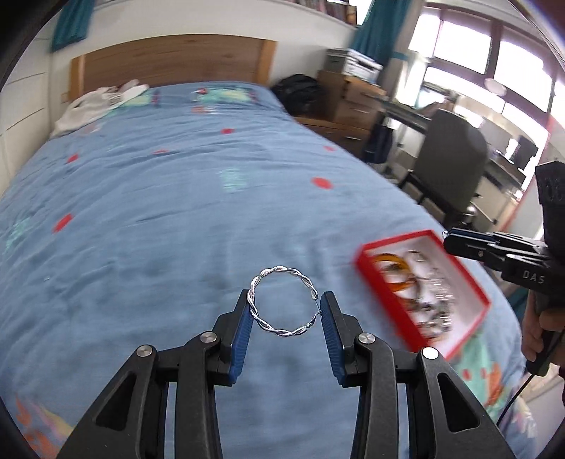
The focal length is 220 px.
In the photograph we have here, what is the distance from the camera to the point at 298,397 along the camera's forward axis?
0.551 ft

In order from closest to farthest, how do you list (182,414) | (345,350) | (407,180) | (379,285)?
(182,414) < (345,350) < (379,285) < (407,180)

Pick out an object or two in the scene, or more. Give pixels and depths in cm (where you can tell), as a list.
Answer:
- wooden headboard (170, 64)
- office chair (448, 170): 83.5 cm
- twisted silver bangle (283, 302)
- blue bedspread (177, 212): 30.9 cm
- orange bangle (396, 272)
- red-rimmed jewelry box (422, 288): 30.4 cm

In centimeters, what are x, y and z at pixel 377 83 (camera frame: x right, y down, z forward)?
(84.0, -145.7, 149.5)

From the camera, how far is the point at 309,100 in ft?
4.567

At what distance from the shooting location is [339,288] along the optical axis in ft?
0.880

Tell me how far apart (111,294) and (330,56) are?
6.754 feet

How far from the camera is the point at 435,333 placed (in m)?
0.241

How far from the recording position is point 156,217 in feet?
0.958

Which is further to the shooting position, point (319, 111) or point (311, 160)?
point (319, 111)

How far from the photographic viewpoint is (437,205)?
0.939 m

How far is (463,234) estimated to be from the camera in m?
0.161

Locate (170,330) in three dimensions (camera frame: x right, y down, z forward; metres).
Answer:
(-0.120, 0.092, 0.188)

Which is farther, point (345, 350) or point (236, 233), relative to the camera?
point (236, 233)

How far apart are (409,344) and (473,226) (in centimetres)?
150.8

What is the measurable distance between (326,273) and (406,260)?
0.568 feet

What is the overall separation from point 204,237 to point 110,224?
0.166 meters

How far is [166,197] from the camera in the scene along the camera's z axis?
1.082ft
